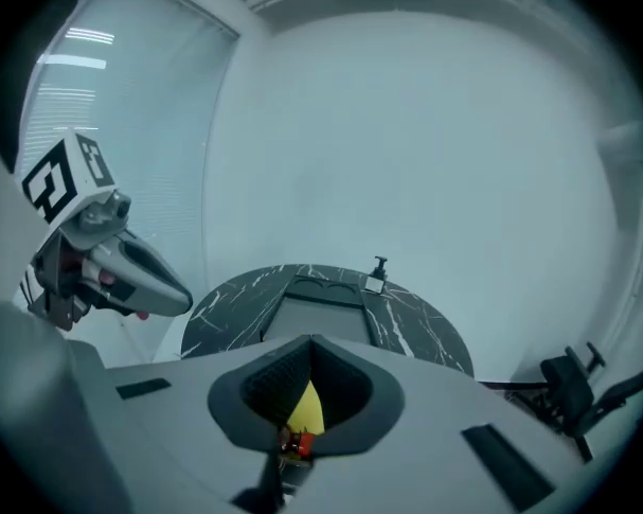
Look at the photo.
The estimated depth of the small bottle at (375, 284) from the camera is 609 mm.
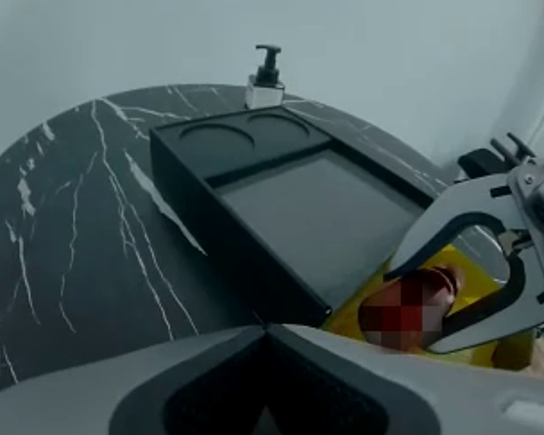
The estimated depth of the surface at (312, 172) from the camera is 294 mm.
